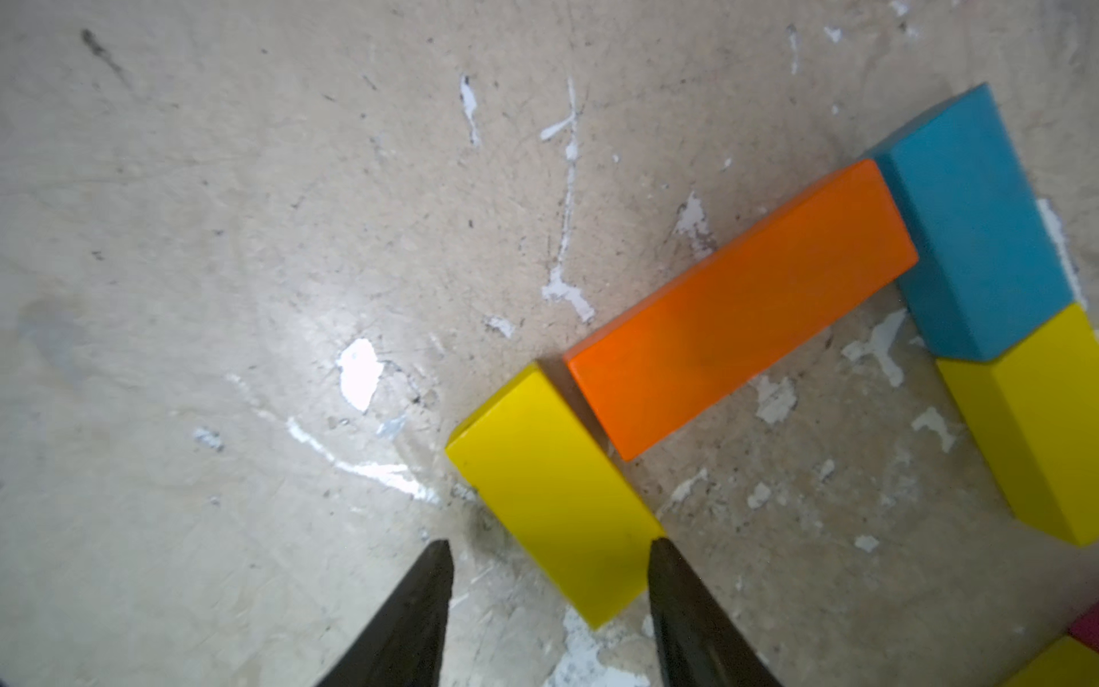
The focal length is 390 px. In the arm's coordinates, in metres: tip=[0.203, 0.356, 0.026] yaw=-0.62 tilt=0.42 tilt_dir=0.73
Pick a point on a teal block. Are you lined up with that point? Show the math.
Teal block: at (976, 237)
Spot straight below the gripper: (548, 559)
Offset right in the picture ~ 0.108 m
Offset up in the picture ~ 0.076 m
Picture right, in the arm's axes = (cos(yaw), sin(yaw)) = (cos(-0.62), sin(-0.62)) = (0.814, -0.581)
Picture up, in the arm's axes = (-sin(yaw), cos(yaw)) = (0.581, 0.814)
Move = offset right * picture right + offset up * picture up = 0.108 * (0.814, -0.581) + 0.076 * (0.581, 0.814) = (0.132, -0.001) m
Goal = tip + move = (0.203, 0.356) + (0.132, -0.001) = (0.335, 0.355) m
Distance to move = sqrt(0.132**2 + (-0.001)**2) = 0.132 m
Lined up (within 0.02 m)? 0.132 >= 0.02, so no
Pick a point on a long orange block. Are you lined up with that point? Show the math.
Long orange block: at (744, 310)
Spot straight below the gripper: (548, 559)
Offset right in the picture ~ 0.048 m
Offset up in the picture ~ 0.059 m
Picture right, in the arm's axes = (cos(yaw), sin(yaw)) = (cos(-0.62), sin(-0.62)) = (0.814, -0.581)
Picture up, in the arm's axes = (-sin(yaw), cos(yaw)) = (0.581, 0.814)
Move = offset right * picture right + offset up * picture up = 0.048 * (0.814, -0.581) + 0.059 * (0.581, 0.814) = (0.073, 0.020) m
Goal = tip + move = (0.203, 0.356) + (0.073, 0.020) = (0.276, 0.376) m
Distance to move = sqrt(0.073**2 + 0.020**2) = 0.076 m
Lined up (within 0.02 m)? 0.076 >= 0.02, so no
